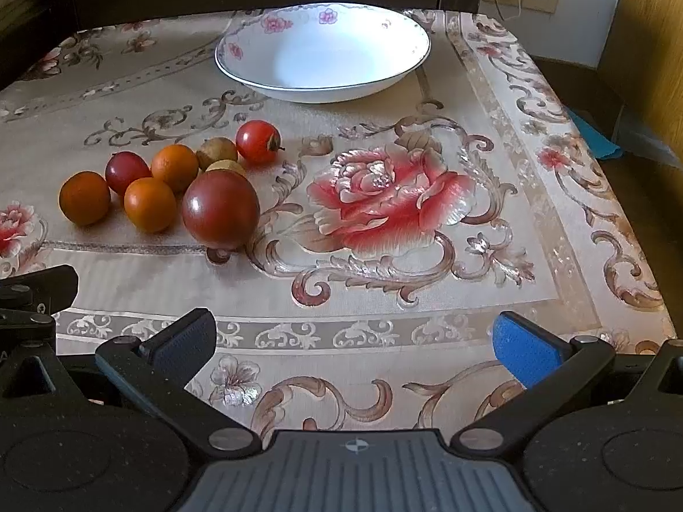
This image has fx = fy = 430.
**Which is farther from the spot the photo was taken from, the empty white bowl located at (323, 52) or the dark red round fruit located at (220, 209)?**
empty white bowl

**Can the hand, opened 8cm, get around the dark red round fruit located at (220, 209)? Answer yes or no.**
yes

